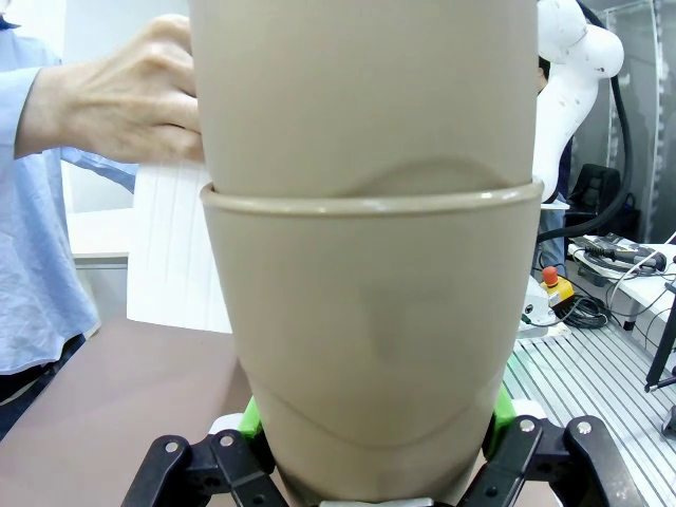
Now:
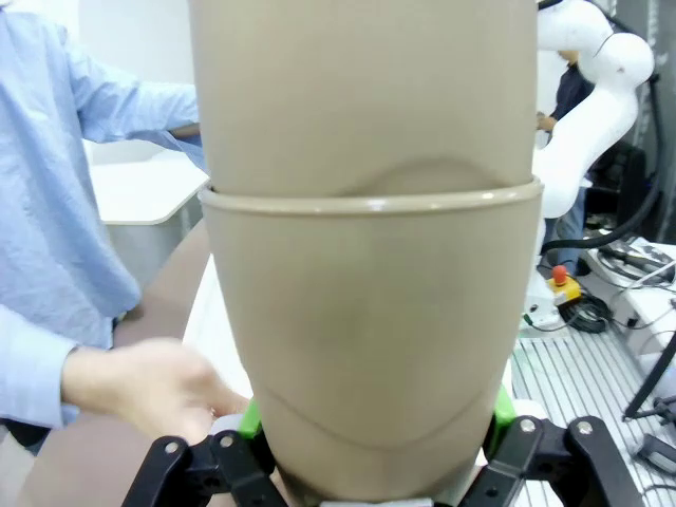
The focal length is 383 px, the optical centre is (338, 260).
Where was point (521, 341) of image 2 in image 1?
[520, 342]
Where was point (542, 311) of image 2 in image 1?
[538, 311]
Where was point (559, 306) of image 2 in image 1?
[553, 307]
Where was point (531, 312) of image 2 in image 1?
[528, 312]
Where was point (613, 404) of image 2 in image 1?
[628, 387]
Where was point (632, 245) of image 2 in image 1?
[618, 244]
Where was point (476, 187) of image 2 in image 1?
moved
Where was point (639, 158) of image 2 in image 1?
[613, 178]
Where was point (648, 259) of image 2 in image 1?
[635, 252]
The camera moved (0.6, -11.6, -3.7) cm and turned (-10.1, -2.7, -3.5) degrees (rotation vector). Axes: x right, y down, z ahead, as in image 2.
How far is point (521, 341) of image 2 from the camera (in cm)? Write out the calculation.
In image 1: (520, 342)
Lens distortion: too large to triangulate
Estimated depth ≈ 79.7 cm
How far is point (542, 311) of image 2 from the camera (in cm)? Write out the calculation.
In image 1: (538, 311)
Lens distortion: too large to triangulate
Estimated depth ≈ 81.7 cm
